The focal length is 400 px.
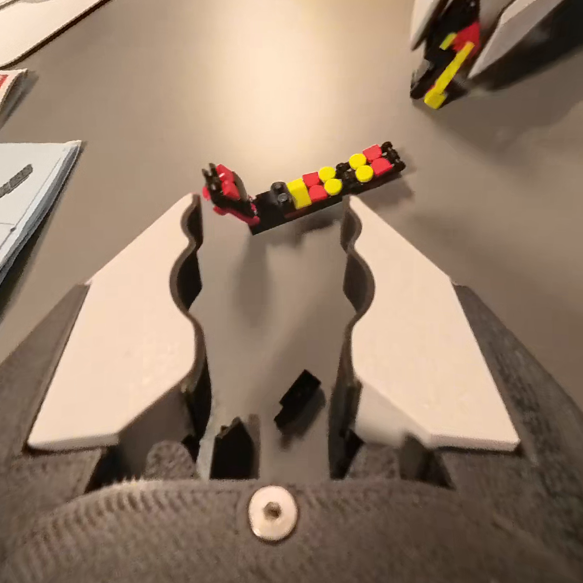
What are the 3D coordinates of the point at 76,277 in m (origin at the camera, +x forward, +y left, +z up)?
(0.202, 0.110, 0.009)

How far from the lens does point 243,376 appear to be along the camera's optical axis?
169mm

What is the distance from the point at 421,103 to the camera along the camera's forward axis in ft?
0.67

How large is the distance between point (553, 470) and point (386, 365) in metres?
0.03

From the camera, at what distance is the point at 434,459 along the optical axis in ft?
0.22

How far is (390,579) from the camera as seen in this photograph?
0.05 m

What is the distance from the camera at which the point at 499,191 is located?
179mm

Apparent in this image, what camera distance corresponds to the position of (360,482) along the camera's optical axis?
0.06 metres

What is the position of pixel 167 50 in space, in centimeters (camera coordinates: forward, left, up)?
(26.1, 8.9, 17.2)

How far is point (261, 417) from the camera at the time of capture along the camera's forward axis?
162mm

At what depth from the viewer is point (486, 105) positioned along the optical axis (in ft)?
0.65

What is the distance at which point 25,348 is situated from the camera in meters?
0.08

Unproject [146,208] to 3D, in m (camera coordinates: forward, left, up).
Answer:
(0.211, 0.079, 0.047)
